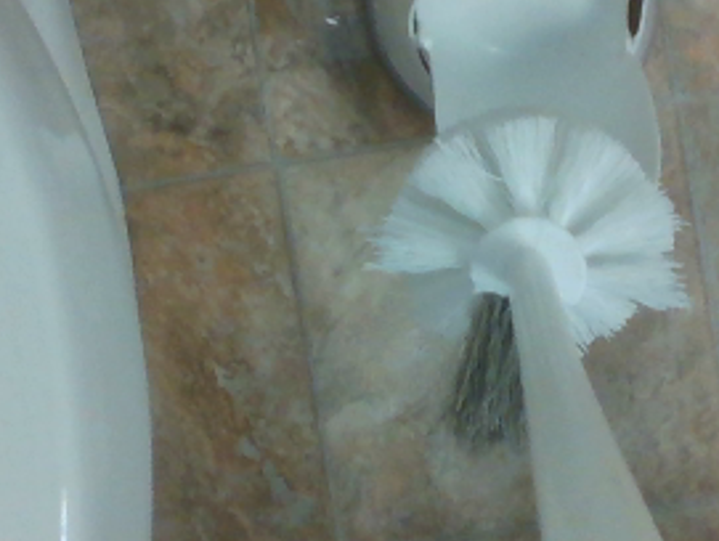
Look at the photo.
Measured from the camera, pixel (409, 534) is 0.788m away.
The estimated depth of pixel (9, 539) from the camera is 0.400m.
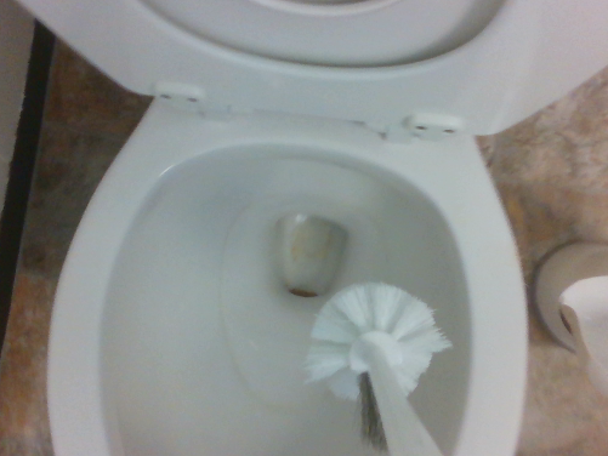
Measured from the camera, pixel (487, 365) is 0.535m away.
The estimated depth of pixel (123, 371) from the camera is 0.570m.
